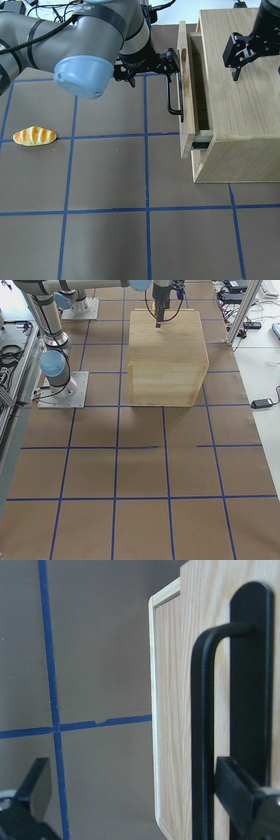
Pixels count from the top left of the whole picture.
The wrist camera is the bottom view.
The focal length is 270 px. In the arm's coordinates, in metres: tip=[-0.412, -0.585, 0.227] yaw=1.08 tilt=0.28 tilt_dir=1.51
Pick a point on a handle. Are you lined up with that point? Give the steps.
Handle: at (200, 734)
Spot straight below the gripper: (84, 714)
Gap right in the image ≈ 0.029 m
Gap up in the image ≈ 0.021 m, ignoring height (the point only appears below the landing spot because of the viewpoint)
Image right, in the arm's axes = (cos(yaw), sin(yaw)) = (cos(1.08), sin(1.08)) = (0.471, 0.882)
Image up, in the arm's axes = (-sin(yaw), cos(yaw)) = (-0.882, 0.471)
Move = gap right × image right + gap up × image up = 0.029 × (0.471, 0.882) + 0.021 × (-0.882, 0.471) = (-0.005, 0.035) m
New position = tip + move = (-0.412, -0.585) + (-0.005, 0.035) = (-0.417, -0.550) m
Length of the move = √((-0.005)² + 0.035²) = 0.035 m
Lined up (within 0.02 m)? 0.035 ≥ 0.02, so no
